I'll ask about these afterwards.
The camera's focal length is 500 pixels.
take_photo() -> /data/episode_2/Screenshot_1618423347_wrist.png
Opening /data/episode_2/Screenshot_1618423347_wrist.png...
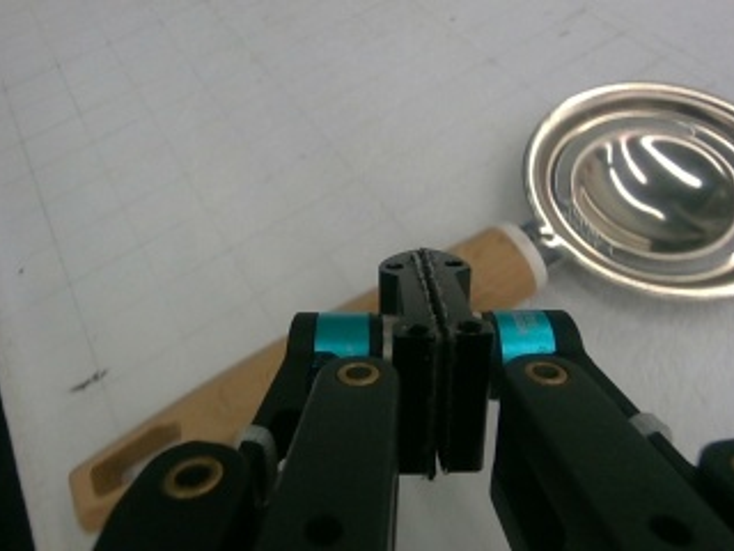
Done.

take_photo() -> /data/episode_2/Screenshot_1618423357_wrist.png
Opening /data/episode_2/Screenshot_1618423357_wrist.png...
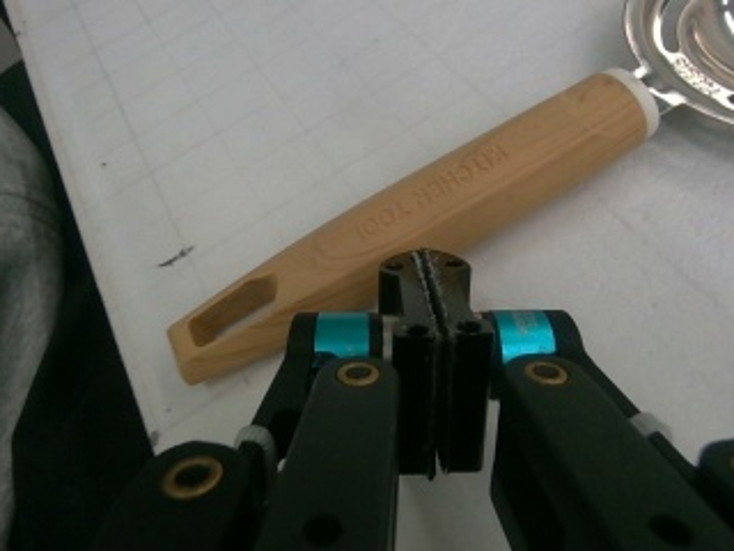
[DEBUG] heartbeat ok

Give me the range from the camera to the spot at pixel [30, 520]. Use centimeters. 19.1 cm.
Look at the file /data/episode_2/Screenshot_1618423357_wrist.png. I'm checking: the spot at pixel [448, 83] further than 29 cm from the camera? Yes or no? No.
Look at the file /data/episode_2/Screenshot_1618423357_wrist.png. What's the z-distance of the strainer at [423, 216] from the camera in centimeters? 11.5 cm.
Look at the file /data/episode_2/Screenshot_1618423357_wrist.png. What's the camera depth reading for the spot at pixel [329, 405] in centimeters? 6.2 cm.
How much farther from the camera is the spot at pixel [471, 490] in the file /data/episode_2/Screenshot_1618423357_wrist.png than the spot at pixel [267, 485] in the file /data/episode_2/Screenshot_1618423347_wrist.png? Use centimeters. 3.2 cm.
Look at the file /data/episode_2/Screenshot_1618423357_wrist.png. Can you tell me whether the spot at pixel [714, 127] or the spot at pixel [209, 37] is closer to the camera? The spot at pixel [714, 127].
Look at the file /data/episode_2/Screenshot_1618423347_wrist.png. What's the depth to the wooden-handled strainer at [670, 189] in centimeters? 14.8 cm.
